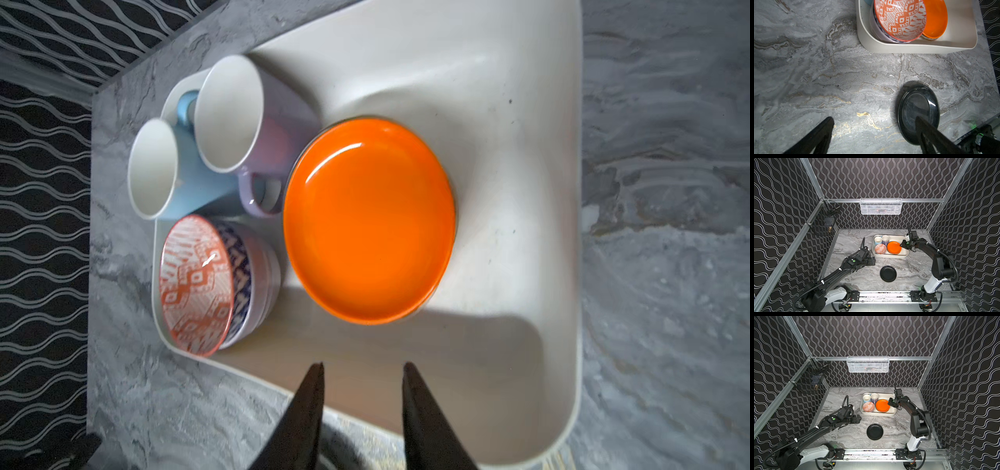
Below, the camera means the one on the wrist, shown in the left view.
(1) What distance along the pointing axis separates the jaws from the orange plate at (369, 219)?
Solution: The orange plate at (369, 219): 136 millimetres.
